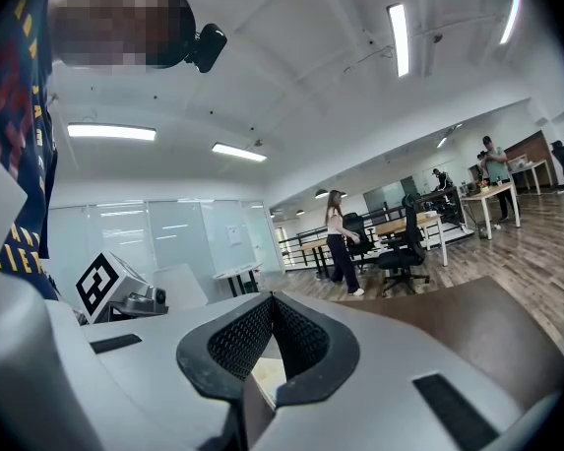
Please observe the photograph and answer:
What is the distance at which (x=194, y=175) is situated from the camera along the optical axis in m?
2.923

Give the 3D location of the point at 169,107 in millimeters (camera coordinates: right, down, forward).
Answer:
(-1859, -1974, 1683)

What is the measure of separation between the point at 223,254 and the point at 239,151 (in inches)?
84.41

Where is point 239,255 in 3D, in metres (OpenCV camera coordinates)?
(-0.976, 0.703, 3.331)

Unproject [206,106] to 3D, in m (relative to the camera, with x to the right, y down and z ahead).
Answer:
(-1.337, -2.131, 2.025)

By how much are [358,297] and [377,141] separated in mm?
3080

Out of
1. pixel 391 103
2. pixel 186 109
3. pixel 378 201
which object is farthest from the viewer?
pixel 378 201

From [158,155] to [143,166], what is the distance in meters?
0.413

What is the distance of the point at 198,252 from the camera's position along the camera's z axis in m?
2.646

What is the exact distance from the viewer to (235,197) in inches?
144.60

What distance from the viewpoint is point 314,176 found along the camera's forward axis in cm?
359.9

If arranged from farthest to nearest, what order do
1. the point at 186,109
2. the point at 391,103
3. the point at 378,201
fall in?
the point at 378,201 → the point at 391,103 → the point at 186,109

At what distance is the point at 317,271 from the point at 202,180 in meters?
3.468

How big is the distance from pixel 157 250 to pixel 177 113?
2.445 m

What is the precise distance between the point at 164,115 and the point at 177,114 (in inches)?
9.02

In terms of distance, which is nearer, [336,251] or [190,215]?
[336,251]

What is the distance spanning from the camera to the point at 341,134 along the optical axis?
3.103m

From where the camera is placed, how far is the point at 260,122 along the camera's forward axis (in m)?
2.871

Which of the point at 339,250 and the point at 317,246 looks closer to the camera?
the point at 339,250

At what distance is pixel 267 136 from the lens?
333.4cm

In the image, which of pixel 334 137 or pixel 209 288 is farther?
pixel 334 137

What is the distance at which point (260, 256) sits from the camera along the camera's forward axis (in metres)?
3.774

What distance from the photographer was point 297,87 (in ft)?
7.193
